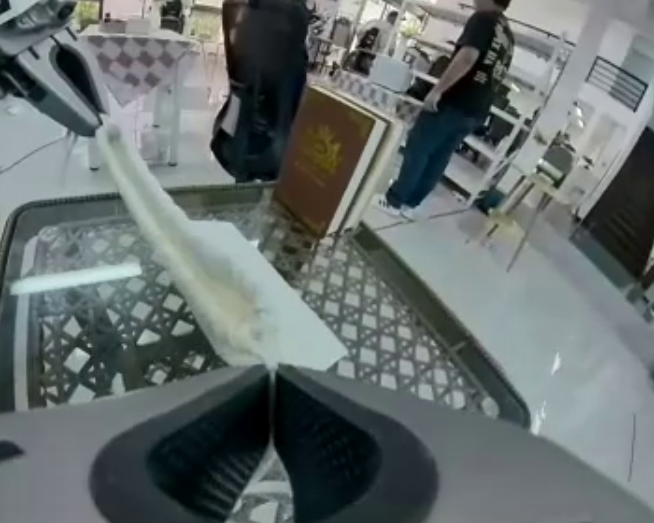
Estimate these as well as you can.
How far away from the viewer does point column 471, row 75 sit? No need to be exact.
5 ft
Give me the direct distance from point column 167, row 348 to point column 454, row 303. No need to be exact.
6 ft
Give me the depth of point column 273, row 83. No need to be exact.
3 ft
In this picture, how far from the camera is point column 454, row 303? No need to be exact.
6 ft
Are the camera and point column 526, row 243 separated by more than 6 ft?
yes
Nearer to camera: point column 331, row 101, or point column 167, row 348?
point column 167, row 348
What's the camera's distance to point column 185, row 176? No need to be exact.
6 ft
